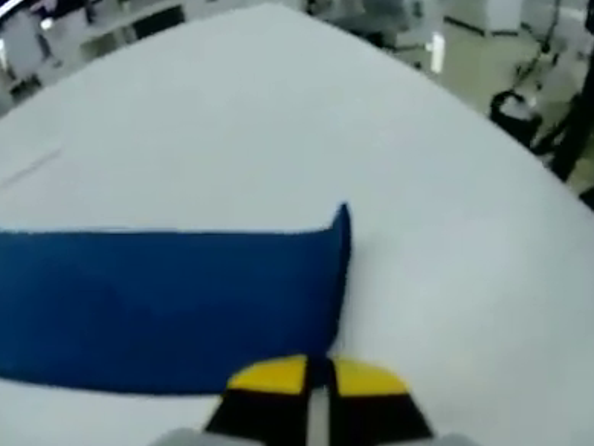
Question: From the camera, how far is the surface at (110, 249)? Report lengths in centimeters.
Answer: 19.9

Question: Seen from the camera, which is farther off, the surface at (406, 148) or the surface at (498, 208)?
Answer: surface at (406, 148)

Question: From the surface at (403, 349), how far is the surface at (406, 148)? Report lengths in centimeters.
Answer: 15.2

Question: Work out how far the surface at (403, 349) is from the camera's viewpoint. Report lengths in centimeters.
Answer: 13.3

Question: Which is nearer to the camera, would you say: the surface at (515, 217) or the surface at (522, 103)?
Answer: surface at (515, 217)

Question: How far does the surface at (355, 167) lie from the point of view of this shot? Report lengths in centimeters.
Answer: 22.1

